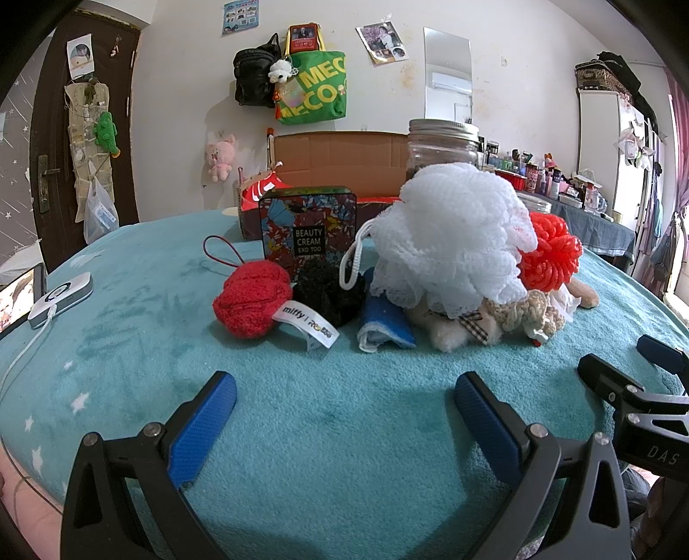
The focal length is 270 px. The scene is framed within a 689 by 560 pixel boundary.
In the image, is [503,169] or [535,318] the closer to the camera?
[535,318]

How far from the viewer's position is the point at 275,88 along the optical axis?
0.888m

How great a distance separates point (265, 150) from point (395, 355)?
4.622 feet

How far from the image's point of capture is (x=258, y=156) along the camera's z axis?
1.203m

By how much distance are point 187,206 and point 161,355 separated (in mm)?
1549

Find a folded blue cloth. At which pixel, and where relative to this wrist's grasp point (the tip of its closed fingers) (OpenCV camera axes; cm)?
(383, 323), offset (1.9, -2.3, -0.2)

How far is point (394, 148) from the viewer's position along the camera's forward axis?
1.533ft

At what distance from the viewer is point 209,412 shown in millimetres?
80

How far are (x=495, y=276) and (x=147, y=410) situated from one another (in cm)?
17.3

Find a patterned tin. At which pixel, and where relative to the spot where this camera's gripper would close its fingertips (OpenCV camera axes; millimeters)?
(308,228), offset (-26, -84, 51)

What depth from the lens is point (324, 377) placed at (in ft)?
0.388

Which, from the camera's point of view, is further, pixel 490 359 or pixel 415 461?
pixel 490 359

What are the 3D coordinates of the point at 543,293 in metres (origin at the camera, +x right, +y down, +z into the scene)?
(0.124, -0.003, 0.131)

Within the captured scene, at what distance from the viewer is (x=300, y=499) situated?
2.67 inches

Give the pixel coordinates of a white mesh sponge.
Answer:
(452, 232)

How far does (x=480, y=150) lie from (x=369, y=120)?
0.663 metres

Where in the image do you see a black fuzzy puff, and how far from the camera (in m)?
(327, 293), 0.141 m

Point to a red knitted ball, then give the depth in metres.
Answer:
(250,297), 0.130 metres

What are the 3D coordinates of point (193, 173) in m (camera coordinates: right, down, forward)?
(-0.864, -0.713, 1.202)

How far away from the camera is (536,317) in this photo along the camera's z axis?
119 millimetres

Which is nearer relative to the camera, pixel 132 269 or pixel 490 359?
pixel 490 359

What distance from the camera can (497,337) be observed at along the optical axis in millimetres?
133

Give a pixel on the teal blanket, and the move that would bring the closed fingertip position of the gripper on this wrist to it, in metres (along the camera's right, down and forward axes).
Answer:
(301,430), offset (-0.017, 0.016, -0.037)
